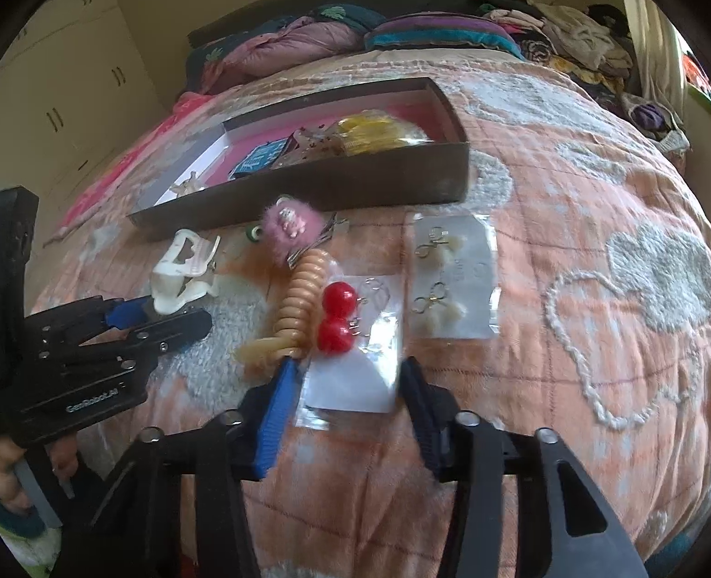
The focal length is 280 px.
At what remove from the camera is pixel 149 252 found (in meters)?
0.22

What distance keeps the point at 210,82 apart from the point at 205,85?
0.03 metres

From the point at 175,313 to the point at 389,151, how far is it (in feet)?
0.51

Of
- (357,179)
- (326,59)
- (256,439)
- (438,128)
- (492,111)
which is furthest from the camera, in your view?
(326,59)

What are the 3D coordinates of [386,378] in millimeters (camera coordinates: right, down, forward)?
(13, 37, 111)

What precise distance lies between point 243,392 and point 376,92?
35.1cm

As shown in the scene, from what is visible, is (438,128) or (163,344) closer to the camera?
(163,344)

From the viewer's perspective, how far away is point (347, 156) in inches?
5.86

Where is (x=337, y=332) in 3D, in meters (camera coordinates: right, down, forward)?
(-0.007, 0.018, 0.115)

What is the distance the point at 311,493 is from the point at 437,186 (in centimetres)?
17.4

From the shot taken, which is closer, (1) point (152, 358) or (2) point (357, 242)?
(1) point (152, 358)

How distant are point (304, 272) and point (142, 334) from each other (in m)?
0.09

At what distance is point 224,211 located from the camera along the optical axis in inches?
7.49

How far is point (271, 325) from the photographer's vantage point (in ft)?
0.48

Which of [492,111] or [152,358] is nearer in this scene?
[152,358]

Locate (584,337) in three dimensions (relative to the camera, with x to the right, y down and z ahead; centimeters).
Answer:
(11.0, 2.3, 10.1)

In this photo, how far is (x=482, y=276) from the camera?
0.384 ft

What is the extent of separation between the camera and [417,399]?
0.287 feet

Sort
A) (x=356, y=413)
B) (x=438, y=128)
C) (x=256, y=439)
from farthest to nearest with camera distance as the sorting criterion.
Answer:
(x=438, y=128)
(x=356, y=413)
(x=256, y=439)

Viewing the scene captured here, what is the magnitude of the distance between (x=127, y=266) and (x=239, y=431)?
0.26m

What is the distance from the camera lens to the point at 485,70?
42.6cm

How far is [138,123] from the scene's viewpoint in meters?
1.69

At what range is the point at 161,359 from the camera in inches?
5.78
